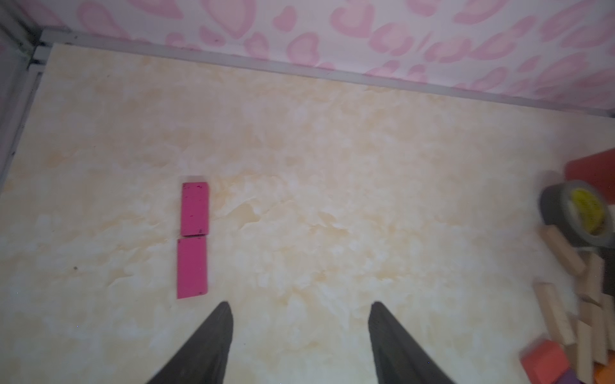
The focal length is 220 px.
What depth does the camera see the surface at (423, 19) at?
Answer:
0.319 m
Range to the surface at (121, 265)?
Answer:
0.240 m
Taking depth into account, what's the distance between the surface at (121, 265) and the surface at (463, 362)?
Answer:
0.439 m
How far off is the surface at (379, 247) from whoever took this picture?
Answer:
0.304 m
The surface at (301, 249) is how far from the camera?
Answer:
0.282 m
